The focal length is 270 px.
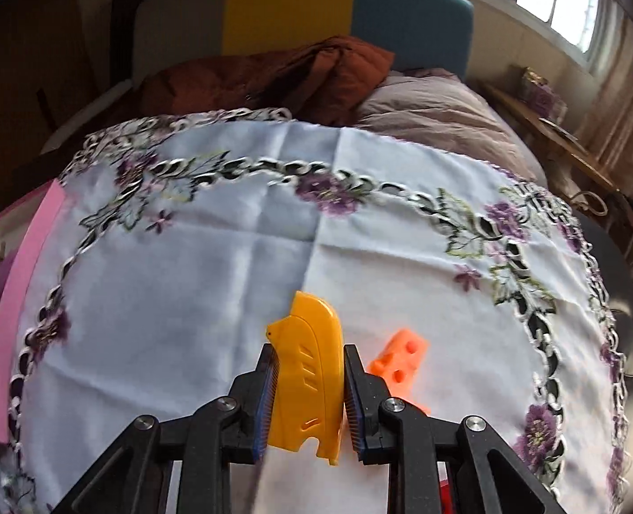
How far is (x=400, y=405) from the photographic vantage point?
73mm

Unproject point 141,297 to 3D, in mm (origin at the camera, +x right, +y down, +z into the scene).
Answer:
(-127, 27, 168)

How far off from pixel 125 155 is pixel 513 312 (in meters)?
0.477

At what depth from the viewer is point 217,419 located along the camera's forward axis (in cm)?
6.4

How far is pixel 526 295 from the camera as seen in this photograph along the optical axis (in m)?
0.204

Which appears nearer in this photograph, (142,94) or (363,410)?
(363,410)

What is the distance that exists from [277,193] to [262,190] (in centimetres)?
1.5

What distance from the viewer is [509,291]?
20.5 cm

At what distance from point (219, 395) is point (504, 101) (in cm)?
107.7

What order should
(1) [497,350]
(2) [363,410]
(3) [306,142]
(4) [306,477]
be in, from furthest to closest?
(3) [306,142] → (1) [497,350] → (4) [306,477] → (2) [363,410]

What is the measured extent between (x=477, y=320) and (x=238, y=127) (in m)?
0.344

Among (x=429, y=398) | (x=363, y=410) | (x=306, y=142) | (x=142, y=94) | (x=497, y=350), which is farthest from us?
(x=142, y=94)

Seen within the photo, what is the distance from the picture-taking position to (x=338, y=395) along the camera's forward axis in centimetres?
9.3

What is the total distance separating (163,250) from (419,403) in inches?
8.57

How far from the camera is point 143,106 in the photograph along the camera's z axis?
1.641 ft

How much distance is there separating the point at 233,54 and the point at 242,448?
92.8 cm

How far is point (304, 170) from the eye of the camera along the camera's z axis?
26.9 centimetres

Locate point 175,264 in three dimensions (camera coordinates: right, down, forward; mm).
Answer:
(-106, 4, 188)

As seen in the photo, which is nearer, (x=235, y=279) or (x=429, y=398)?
(x=429, y=398)

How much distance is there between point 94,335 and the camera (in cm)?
14.3

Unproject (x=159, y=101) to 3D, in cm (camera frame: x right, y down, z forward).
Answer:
(-36.4, -38.0, 49.3)

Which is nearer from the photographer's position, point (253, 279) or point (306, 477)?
point (306, 477)

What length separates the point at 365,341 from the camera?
0.169 metres
